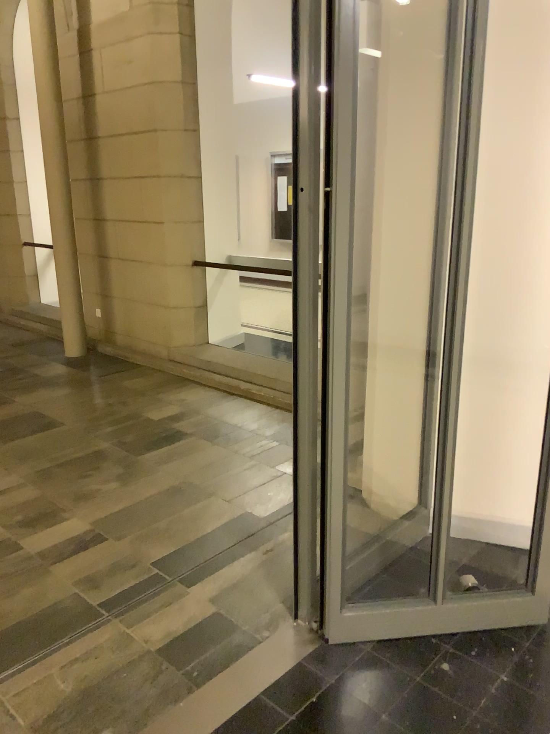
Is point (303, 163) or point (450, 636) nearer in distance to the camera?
point (303, 163)

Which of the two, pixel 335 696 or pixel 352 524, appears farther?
pixel 352 524

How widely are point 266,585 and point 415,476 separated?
0.84m

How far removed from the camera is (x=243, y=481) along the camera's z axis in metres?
3.38

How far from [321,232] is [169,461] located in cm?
219

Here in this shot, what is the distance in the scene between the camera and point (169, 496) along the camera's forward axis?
10.6 feet

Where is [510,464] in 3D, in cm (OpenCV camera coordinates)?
(90, 40, 232)

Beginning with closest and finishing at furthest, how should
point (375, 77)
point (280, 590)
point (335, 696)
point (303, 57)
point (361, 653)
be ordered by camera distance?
1. point (303, 57)
2. point (335, 696)
3. point (361, 653)
4. point (280, 590)
5. point (375, 77)

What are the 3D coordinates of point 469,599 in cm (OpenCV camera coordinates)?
(72, 88, 222)

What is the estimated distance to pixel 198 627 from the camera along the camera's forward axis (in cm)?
224

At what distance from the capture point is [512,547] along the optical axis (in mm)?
2621

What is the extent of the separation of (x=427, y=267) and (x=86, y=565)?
191 cm

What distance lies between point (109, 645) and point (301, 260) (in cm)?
151

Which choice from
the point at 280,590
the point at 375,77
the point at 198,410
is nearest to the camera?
the point at 280,590

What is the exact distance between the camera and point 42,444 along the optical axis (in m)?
3.92

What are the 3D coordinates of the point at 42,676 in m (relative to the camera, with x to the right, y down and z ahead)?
(-0.77, 1.06, 2.03)

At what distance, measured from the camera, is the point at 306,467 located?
6.72 feet

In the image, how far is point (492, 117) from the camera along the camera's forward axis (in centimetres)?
204

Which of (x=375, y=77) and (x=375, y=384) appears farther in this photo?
(x=375, y=77)

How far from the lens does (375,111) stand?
2666mm

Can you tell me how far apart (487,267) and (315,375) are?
0.64 metres

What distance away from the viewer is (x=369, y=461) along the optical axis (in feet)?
6.71

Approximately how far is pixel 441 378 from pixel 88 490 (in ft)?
7.03
